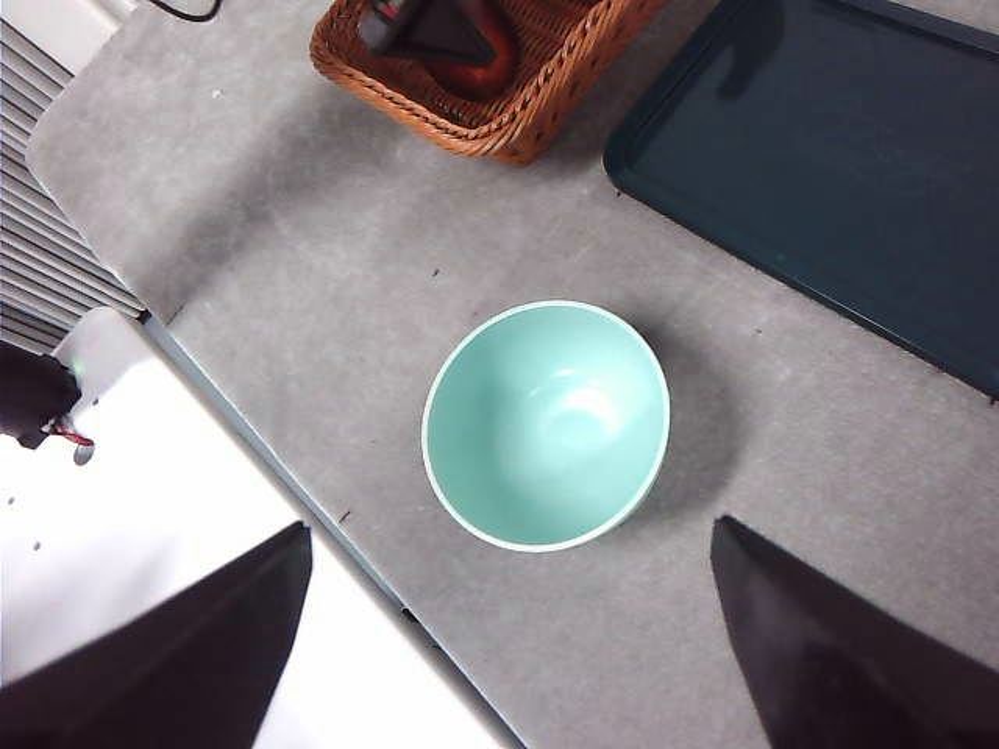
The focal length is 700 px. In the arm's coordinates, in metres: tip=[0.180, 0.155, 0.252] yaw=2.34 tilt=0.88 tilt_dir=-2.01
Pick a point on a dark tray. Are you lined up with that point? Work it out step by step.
Dark tray: pixel (843, 172)
Spot straight below the gripper: (710, 639)
Offset right in the image: about 0.094 m
Offset up in the image: about 0.221 m
Image right, in the arm's axes = (cos(yaw), sin(yaw)) = (cos(2.34), sin(2.34)) = (-0.696, 0.718)
Image up, in the arm's axes = (-sin(yaw), cos(yaw)) = (-0.718, -0.696)
Move = offset right * image right + offset up * image up = 0.094 * (-0.696, 0.718) + 0.221 * (-0.718, -0.696) = (-0.224, -0.086) m
New position = tip + move = (0.180, 0.155) + (-0.224, -0.086) = (-0.044, 0.069) m
Length of the move = sqrt((-0.224)^2 + (-0.086)^2) = 0.240 m
Lined up (within 0.02 m)? 0.240 >= 0.02, so no
